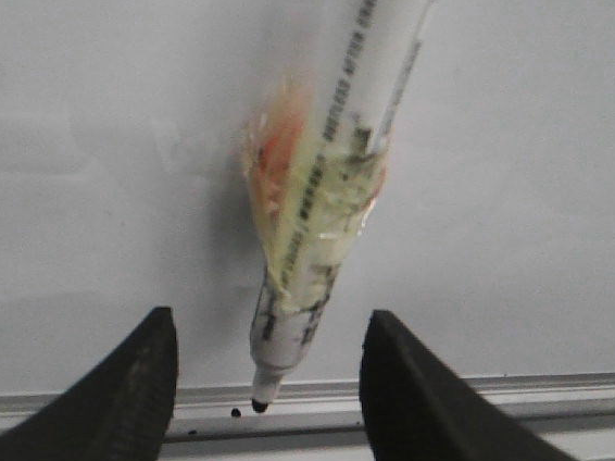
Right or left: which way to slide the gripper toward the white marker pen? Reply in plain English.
Compared with the jaws, the white marker pen is off to the right.
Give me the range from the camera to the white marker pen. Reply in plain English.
From where the picture was taken, the white marker pen is about 4.7 inches away.
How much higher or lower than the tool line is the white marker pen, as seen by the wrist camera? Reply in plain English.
From the hand camera's perspective, the white marker pen is offset from the gripper centerline by 1.6 inches up.
